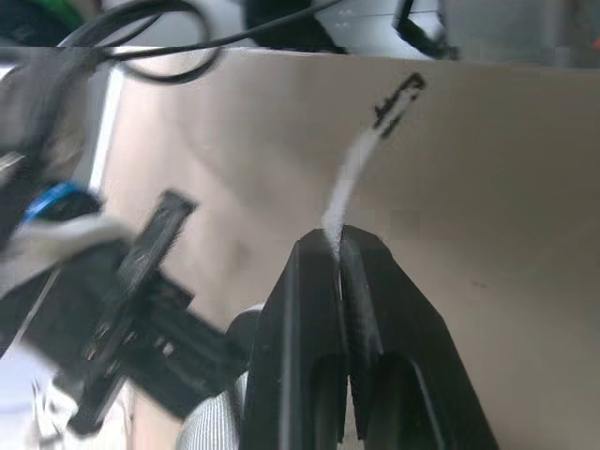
- At what distance from the camera does point (44, 341) appear? Round it.
- Depth: 13 cm.
- Give the depth of point (183, 361) relative to the camera. Round it.
- Estimated at 15 cm.
- How far are point (44, 341) and point (230, 184) from each other? Round it.
- Close to 14 cm.
- How much farther away does point (210, 110) sit than point (167, 410)? Round it.
- About 13 cm further away.
